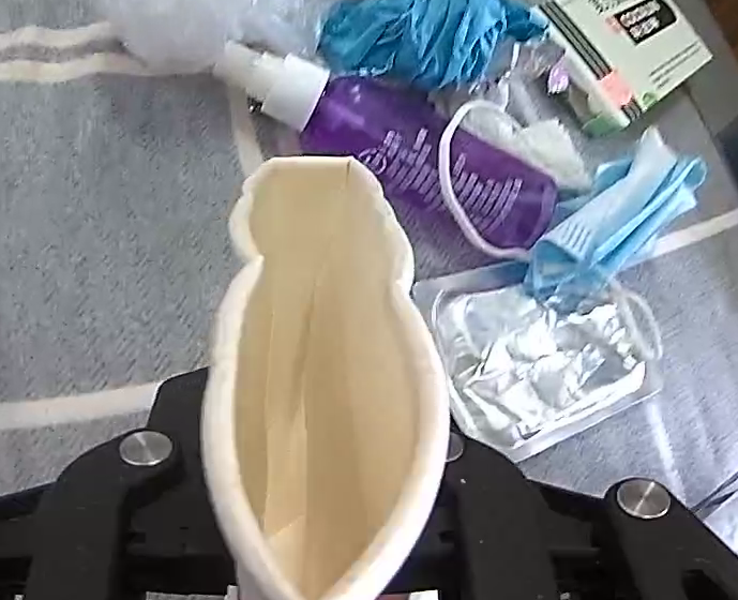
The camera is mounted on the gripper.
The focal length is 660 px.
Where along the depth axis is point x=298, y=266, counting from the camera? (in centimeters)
approximately 9.9 cm
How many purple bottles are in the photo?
There is one purple bottle.
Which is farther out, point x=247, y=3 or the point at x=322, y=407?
point x=247, y=3
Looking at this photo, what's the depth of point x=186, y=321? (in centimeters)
approximately 18.8 cm
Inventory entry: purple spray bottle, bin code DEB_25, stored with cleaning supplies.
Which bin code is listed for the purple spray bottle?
DEB_25
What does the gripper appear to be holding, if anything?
A hollow, cream-coloured object
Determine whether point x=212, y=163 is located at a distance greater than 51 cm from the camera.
no
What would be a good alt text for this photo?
A robot gripper's view of a grey striped cloth scattered with a spray bottle, a face mask, a foil-filled tray and other items.
